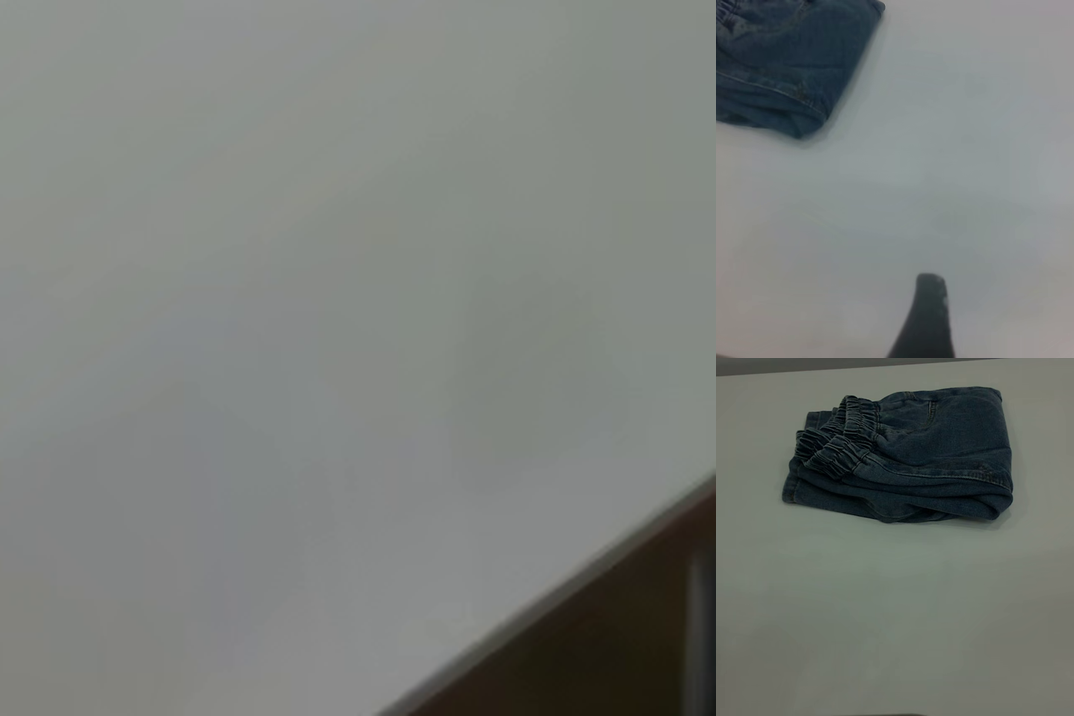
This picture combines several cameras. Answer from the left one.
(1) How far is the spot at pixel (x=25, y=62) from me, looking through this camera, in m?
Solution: 0.412
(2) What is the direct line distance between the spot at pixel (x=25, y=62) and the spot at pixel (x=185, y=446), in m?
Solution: 0.090
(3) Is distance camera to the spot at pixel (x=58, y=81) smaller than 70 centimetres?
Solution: yes
